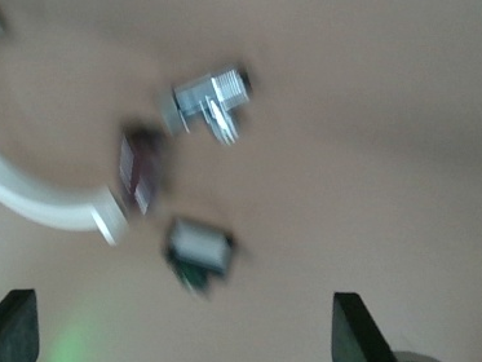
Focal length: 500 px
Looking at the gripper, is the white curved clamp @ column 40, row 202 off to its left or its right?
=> left
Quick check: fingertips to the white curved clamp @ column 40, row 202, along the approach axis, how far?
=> 9.1 in
